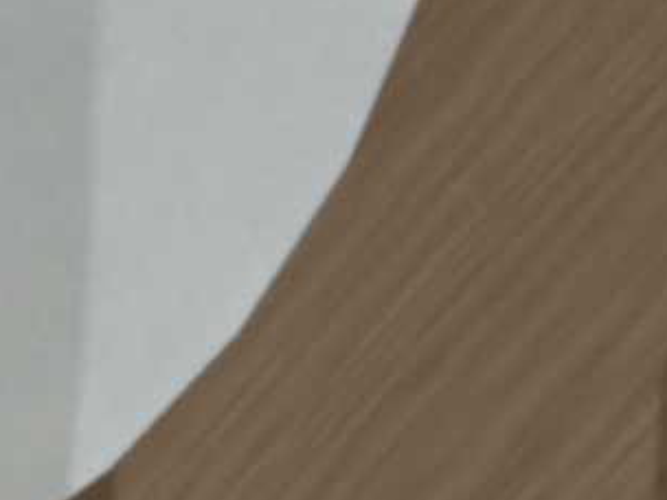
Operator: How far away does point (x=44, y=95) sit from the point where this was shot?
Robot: Estimated at 3.7 inches.
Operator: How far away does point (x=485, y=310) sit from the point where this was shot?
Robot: Estimated at 4.4 inches.
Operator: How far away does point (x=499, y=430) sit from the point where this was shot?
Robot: Estimated at 4.6 inches.
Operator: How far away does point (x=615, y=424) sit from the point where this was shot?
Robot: Estimated at 4.6 inches.
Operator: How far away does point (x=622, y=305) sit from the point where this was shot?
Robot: Estimated at 4.4 inches.
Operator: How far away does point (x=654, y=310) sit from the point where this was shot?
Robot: Estimated at 4.4 inches.
